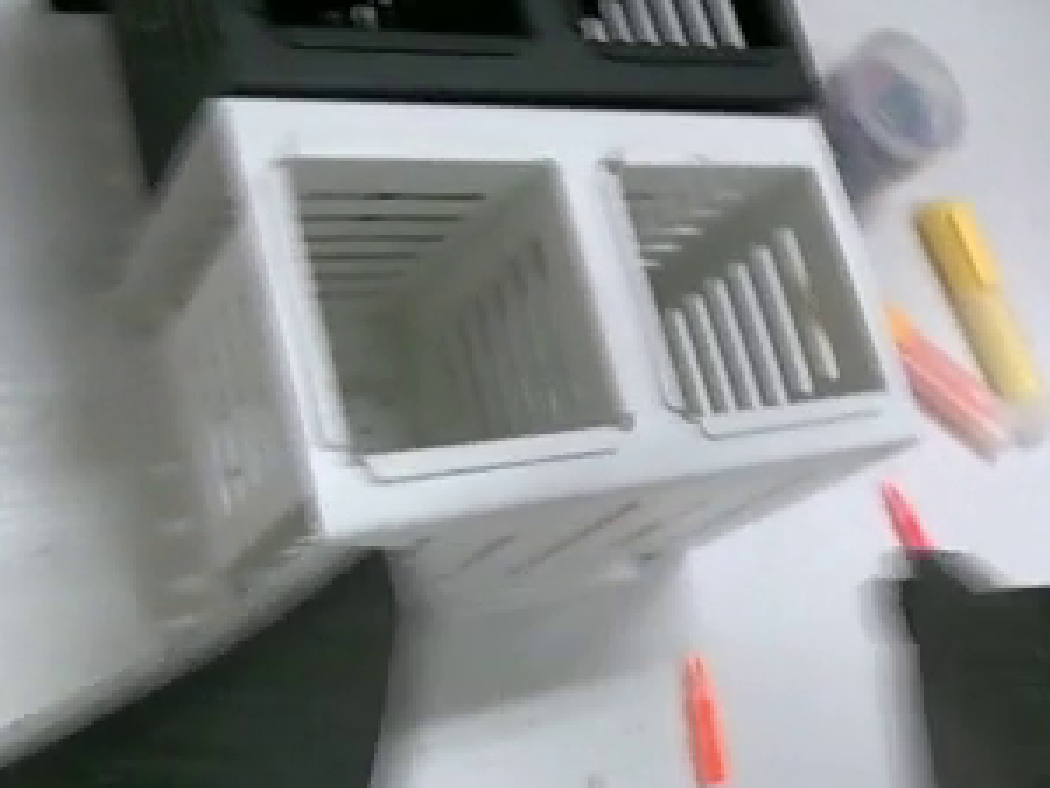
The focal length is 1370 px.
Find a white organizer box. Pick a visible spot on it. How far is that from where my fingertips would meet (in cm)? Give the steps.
Where the fingertips would meet: pixel (652, 575), depth ≈ 14.9 cm
White organizer box: pixel (530, 351), depth ≈ 38.0 cm
Ahead = object depth - fingertip depth = 38.0 - 14.9 = 23.1 cm
Right of the fingertips ≈ -4.3 cm
Down from the fingertips ≈ -3.7 cm
Distance = √(ahead² + right² + down²) = √(23.1² + (-4.3)² + (-3.7)²) = 23.8 cm
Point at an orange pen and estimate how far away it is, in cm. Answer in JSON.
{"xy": [708, 740], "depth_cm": 48.0}
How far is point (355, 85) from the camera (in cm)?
33.4
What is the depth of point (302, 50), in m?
0.328
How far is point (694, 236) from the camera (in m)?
0.444
